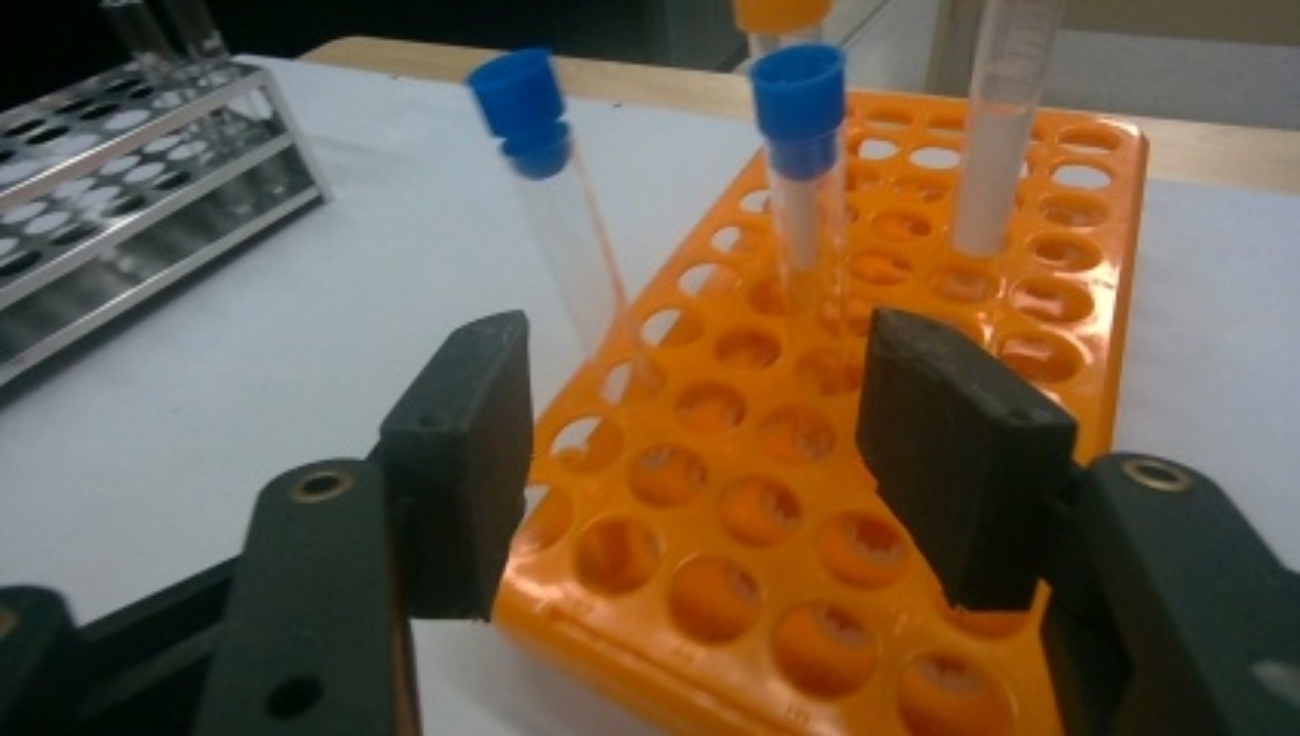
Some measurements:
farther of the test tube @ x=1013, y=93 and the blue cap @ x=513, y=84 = The test tube.
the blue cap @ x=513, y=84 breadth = 0.5 inches.
